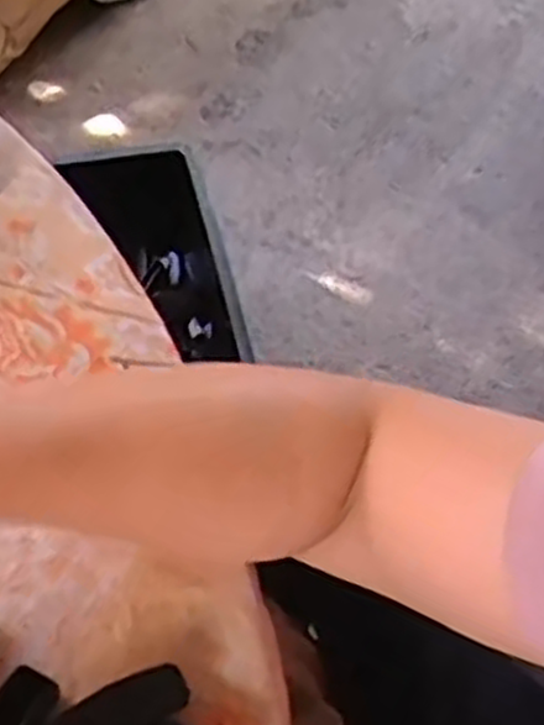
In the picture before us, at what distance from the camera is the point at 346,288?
146.1 cm

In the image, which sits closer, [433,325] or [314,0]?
[433,325]

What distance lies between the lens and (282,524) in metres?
0.37

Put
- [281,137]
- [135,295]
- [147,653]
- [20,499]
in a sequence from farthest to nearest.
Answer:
1. [281,137]
2. [135,295]
3. [147,653]
4. [20,499]

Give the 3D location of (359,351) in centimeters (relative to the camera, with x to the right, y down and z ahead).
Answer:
(13.2, -1.7, 141.2)

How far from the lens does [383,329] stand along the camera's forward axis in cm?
143.6

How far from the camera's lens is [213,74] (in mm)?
1618

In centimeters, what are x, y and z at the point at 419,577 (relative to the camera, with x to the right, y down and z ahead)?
(5.8, 8.4, 36.5)

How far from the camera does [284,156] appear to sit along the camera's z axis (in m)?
1.56

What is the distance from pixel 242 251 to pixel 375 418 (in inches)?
43.39

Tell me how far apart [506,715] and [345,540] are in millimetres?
189

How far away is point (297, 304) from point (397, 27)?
0.62 m

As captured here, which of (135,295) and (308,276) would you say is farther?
(308,276)

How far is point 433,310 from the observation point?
1.47m

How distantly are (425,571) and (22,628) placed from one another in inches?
6.22

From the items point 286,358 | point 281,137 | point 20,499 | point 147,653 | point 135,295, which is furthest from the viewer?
point 281,137

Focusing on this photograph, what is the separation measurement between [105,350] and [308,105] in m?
1.26

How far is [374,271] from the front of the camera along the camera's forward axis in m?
1.49

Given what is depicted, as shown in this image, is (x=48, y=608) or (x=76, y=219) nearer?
(x=48, y=608)

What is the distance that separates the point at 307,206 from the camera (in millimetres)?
1525

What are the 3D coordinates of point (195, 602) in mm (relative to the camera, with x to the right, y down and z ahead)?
(-30, 95, 367)

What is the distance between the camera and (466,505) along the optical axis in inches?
14.14

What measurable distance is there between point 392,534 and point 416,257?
46.80 inches
